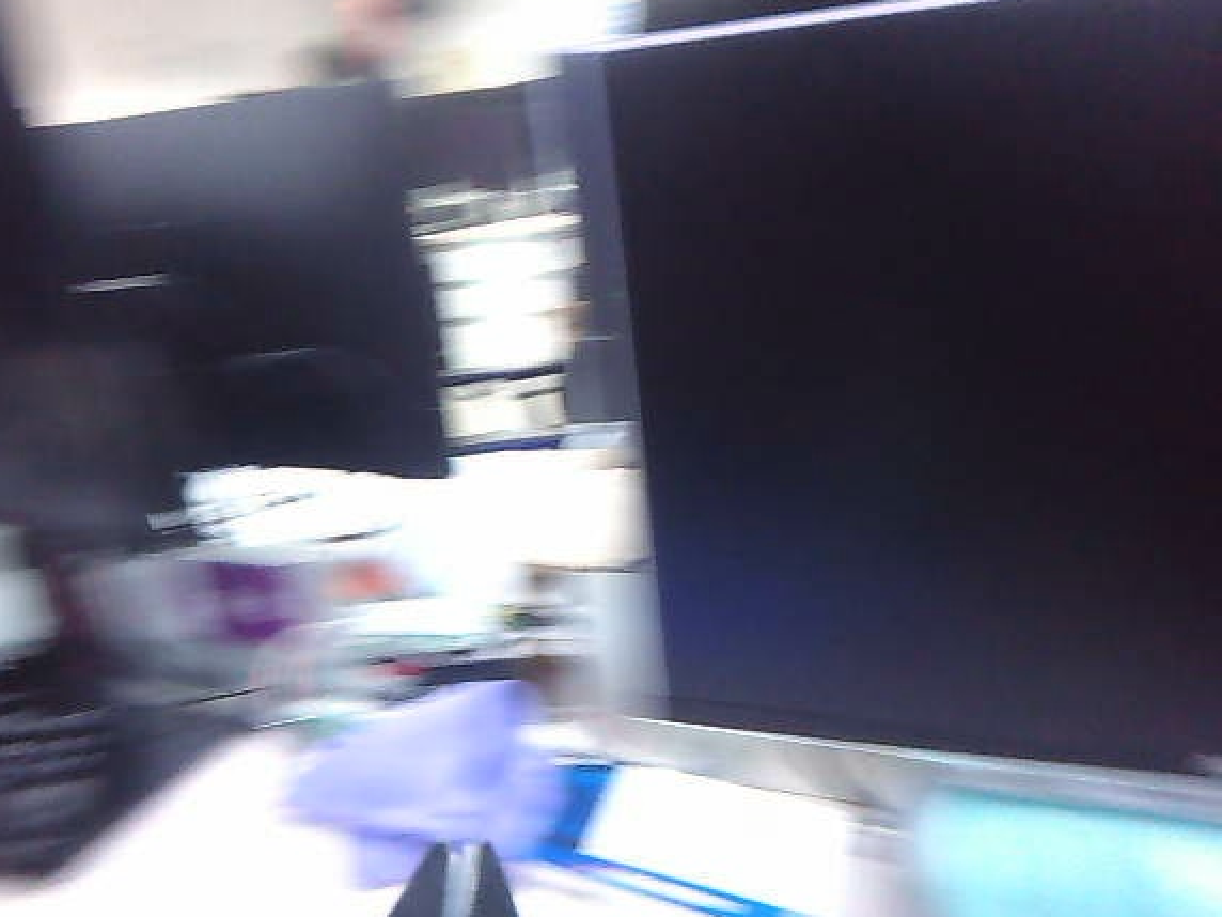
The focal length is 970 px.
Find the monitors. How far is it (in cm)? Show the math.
Pixel: (923, 375)
Endpoints: (906, 16), (906, 744)
Size in the image = 744 − 16 = 728 px
Physical size ≈ 30.9 cm
Distance from the camera = focal length × physical size ÷ size in the image = 970 × 30.9 ÷ 728 = 41.2 cm
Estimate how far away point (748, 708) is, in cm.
47.3
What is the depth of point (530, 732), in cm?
76.9
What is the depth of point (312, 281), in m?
0.756
